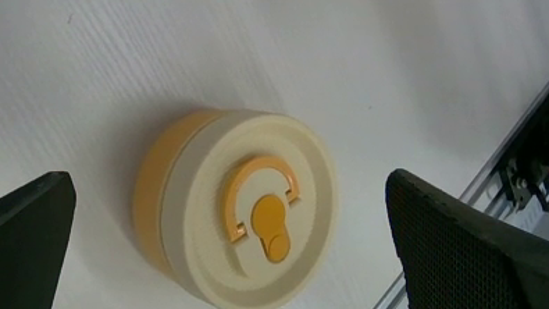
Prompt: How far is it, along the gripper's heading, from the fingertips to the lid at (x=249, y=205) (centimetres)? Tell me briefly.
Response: The approach depth from the fingertips to the lid at (x=249, y=205) is about 7.4 cm.

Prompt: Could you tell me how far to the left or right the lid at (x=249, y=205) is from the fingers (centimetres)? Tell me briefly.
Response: Taken left-right from the claw, the lid at (x=249, y=205) is located 1.4 cm right.

